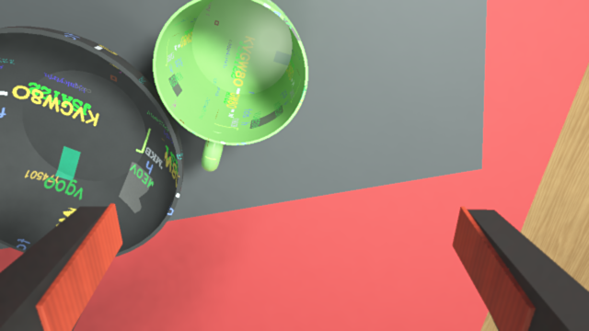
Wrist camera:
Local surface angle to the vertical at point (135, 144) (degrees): 90 deg
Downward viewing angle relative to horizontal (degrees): 63 deg
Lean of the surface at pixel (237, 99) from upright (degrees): 6 deg
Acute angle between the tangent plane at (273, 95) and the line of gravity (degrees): 6 deg
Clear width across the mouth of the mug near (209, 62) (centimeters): 7.2 centimetres
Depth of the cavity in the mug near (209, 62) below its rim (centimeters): 6.7 centimetres
